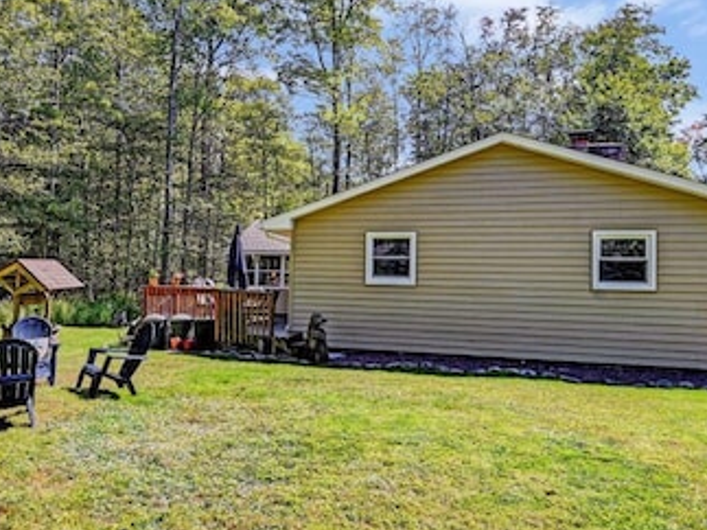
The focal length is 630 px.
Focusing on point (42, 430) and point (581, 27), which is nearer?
point (42, 430)

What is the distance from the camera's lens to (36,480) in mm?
4206

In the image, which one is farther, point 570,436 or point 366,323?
point 366,323

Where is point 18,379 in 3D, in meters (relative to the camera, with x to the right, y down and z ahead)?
(-3.15, 1.09, 5.48)

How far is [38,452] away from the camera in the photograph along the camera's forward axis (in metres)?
4.81

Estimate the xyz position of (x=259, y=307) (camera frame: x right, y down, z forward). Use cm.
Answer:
(-187, 82, 1205)

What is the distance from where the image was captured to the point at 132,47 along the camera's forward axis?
20473mm

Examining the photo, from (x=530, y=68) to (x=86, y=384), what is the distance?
27.8 meters

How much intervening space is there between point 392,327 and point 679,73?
2671 cm

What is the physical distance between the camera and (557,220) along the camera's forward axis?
11.4 metres

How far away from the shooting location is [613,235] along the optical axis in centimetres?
1120

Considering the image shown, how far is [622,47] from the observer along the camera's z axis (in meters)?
30.5

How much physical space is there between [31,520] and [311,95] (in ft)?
68.8

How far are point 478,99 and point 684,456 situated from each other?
25115 mm

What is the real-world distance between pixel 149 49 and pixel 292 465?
1839cm

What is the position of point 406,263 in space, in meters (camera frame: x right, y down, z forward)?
(0.88, -0.04, 12.08)

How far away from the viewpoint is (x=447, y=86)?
29.0 m

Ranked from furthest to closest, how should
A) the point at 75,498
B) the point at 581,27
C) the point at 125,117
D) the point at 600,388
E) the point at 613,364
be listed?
the point at 581,27 → the point at 125,117 → the point at 613,364 → the point at 600,388 → the point at 75,498

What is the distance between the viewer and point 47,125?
18875mm

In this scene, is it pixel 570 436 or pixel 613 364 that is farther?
pixel 613 364

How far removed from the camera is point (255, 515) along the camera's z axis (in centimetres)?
393

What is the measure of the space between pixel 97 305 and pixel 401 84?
58.9ft

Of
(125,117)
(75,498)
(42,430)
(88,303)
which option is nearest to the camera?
(75,498)
